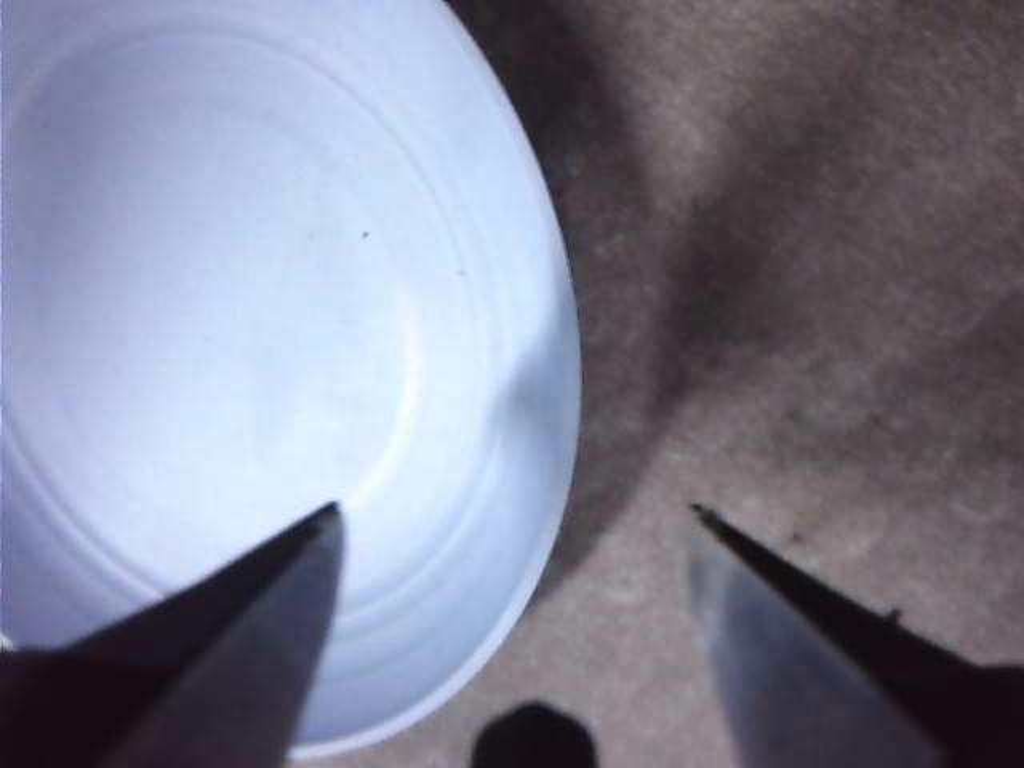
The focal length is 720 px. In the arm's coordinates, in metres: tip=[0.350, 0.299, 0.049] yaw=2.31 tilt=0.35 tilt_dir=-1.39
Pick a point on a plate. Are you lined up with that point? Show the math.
Plate: pixel (290, 292)
Where the gripper would land: (540, 500)
Gap right in the picture ≈ -0.066 m
Gap up in the picture ≈ 0.039 m
Picture right, in the arm's axes = (cos(yaw), sin(yaw)) = (cos(2.31), sin(2.31)) = (-0.674, 0.739)
Picture up, in the arm's axes = (-sin(yaw), cos(yaw)) = (-0.739, -0.674)
Move = gap right × picture right + gap up × picture up = -0.066 × (-0.674, 0.739) + 0.039 × (-0.739, -0.674) = (0.016, -0.075) m
Target = tip + move = (0.350, 0.299) + (0.016, -0.075) = (0.366, 0.224) m
Length of the move = √(0.016² + (-0.075)²) = 0.077 m
Lined up (within 0.02 m)? 0.077 ≥ 0.02, so no
